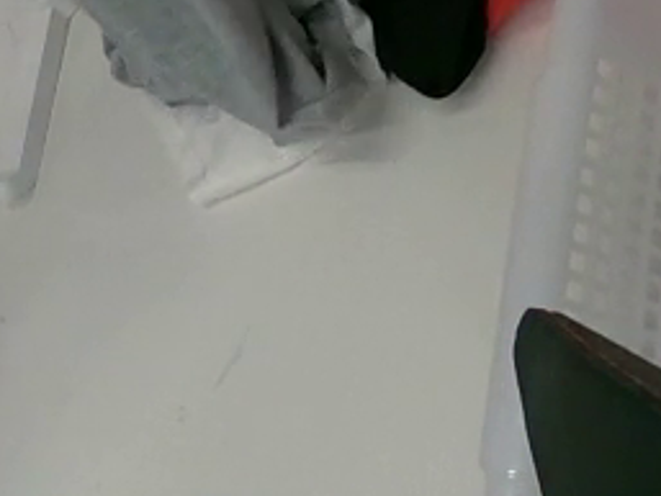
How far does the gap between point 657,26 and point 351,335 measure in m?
0.218

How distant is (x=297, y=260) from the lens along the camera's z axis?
0.558 m

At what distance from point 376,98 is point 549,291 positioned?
0.236 metres

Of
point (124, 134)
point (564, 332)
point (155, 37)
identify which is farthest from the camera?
point (124, 134)

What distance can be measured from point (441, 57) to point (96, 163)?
30.4 centimetres

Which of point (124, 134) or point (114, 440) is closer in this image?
point (114, 440)

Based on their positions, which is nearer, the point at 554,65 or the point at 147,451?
the point at 554,65

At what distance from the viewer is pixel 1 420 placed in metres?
0.682

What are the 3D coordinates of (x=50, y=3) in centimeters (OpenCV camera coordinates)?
(-22.1, -19.3, 76.8)

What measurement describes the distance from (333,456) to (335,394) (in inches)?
1.22

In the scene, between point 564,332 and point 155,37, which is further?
point 155,37

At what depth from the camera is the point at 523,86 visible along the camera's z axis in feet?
1.639

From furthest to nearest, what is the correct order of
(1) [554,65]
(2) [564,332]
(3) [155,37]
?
(3) [155,37]
(1) [554,65]
(2) [564,332]

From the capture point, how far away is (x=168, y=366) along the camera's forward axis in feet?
1.952

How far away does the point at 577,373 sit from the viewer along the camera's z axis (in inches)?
5.07

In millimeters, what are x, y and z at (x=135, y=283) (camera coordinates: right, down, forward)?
(-126, 23, 636)

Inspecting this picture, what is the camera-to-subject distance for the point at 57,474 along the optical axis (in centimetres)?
62.8

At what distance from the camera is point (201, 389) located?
57.2 centimetres

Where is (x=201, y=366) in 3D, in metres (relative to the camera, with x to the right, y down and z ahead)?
(-0.075, 0.068, 0.577)

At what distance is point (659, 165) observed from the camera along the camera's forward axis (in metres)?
0.387

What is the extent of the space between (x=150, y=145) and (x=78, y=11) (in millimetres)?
177

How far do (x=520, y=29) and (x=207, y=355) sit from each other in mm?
249

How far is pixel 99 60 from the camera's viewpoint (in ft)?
2.426
